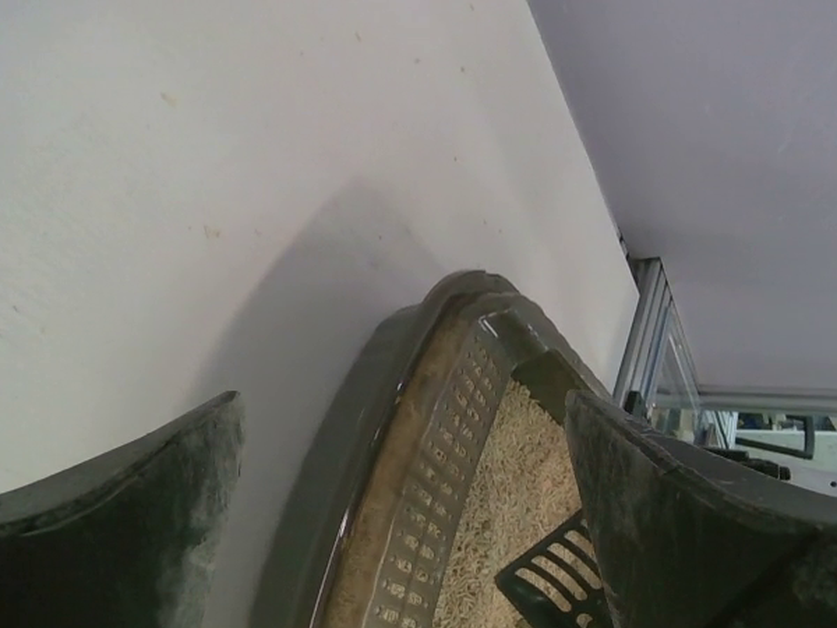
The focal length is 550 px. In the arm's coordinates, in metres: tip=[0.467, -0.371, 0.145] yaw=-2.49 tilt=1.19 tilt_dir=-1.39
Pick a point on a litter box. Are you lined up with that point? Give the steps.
Litter box: at (399, 443)
Spot straight below the gripper: (186, 399)
Offset right in the picture ≈ 0.063 m
Offset up in the picture ≈ -0.019 m
Picture right, in the arm's axes = (cos(yaw), sin(yaw)) = (cos(-2.49), sin(-2.49)) = (-0.795, -0.606)
Picture up, in the arm's axes = (-sin(yaw), cos(yaw)) = (0.606, -0.795)
Move = offset right × picture right + offset up × picture up = 0.063 × (-0.795, -0.606) + (-0.019) × (0.606, -0.795) = (-0.062, -0.023) m
Goal = tip + move = (0.467, -0.371) + (-0.062, -0.023) = (0.405, -0.394) m
Distance to move = √((-0.062)² + (-0.023)²) = 0.066 m
Lined up (within 0.02 m)? 0.066 ≥ 0.02, so no
